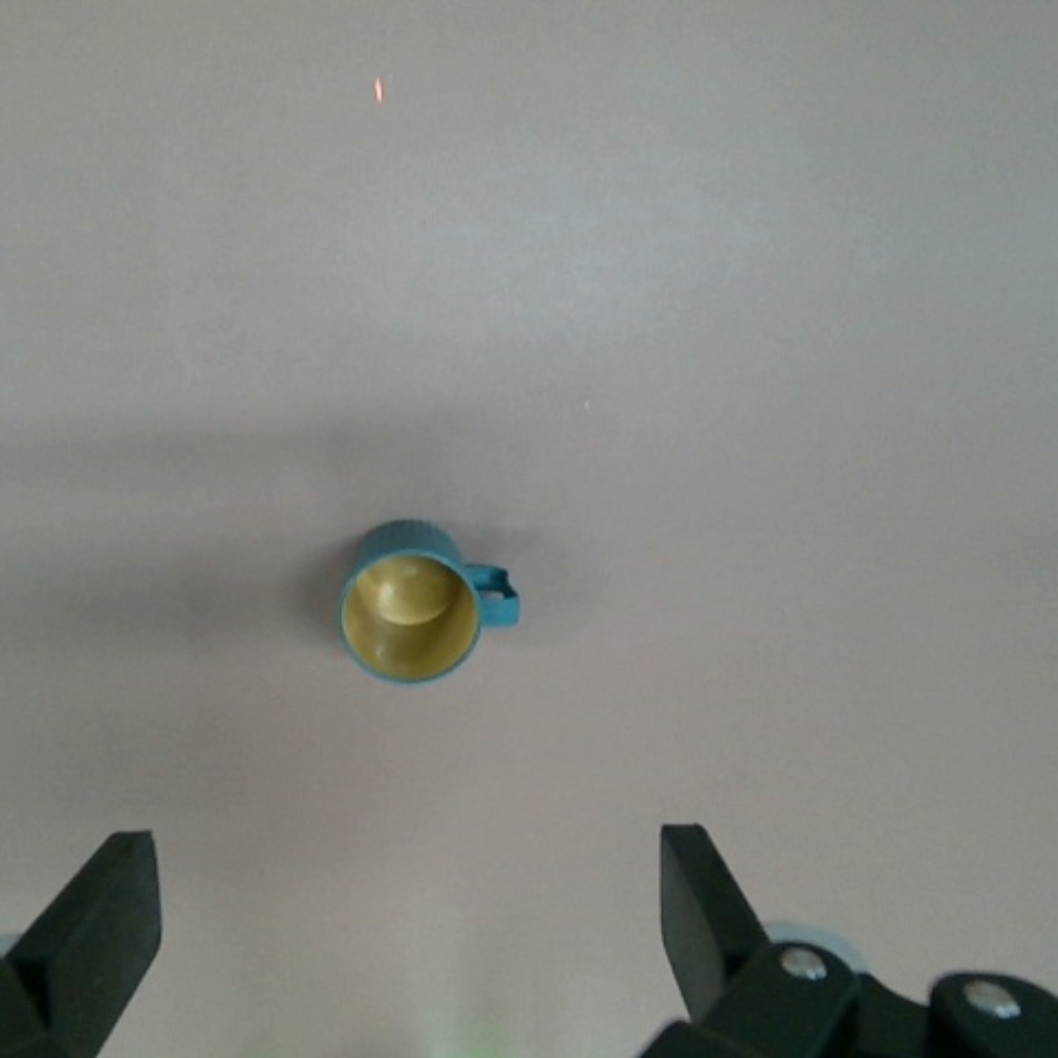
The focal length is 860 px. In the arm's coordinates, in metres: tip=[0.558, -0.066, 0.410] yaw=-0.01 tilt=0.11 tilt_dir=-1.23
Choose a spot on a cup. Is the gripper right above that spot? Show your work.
Cup: at (413, 611)
Where the gripper would land: (420, 489)
Gap right in the picture ≈ -0.006 m
Gap up in the picture ≈ -0.077 m
Picture right, in the arm's axes = (cos(yaw), sin(yaw)) = (cos(-0.01), sin(-0.01)) = (1.000, -0.010)
Picture up, in the arm's axes = (-sin(yaw), cos(yaw)) = (0.010, 1.000)
Move = gap right × picture right + gap up × picture up = -0.006 × (1.000, -0.010) + (-0.077) × (0.010, 1.000) = (-0.007, -0.077) m
Goal = tip + move = (0.558, -0.066) + (-0.007, -0.077) = (0.551, -0.143) m
Distance to move = √((-0.007)² + (-0.077)²) = 0.077 m
Lined up (within 0.02 m)? 0.077 ≥ 0.02, so no
